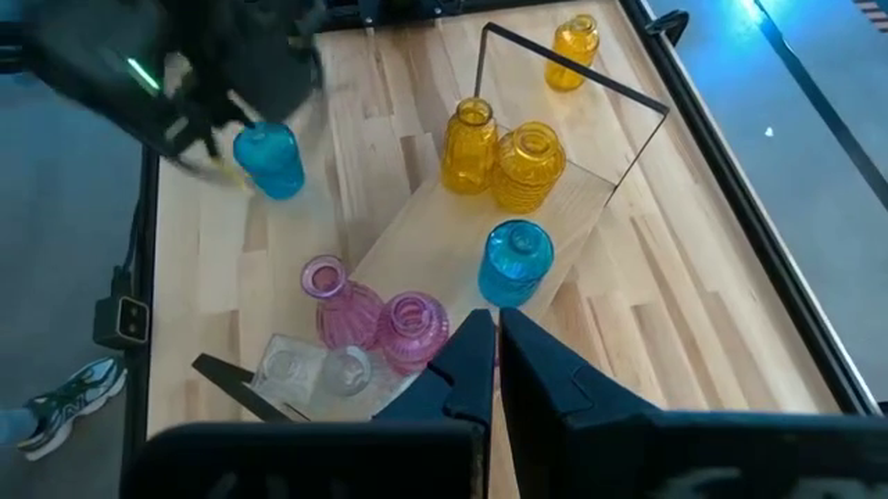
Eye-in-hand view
(1) How far is the amber vase seen at (529, 171) from where the picture was taken?
Solution: The camera is 449 millimeters from the amber vase seen at (529, 171).
(2) Before I do anything, I need to know how wide the yellow vase seen at (469, 143) is.
Solution: I'd estimate 52 millimeters.
(3) How far away does the yellow vase seen at (469, 143) sit from the point where this was shot?
Solution: Close to 461 millimeters.
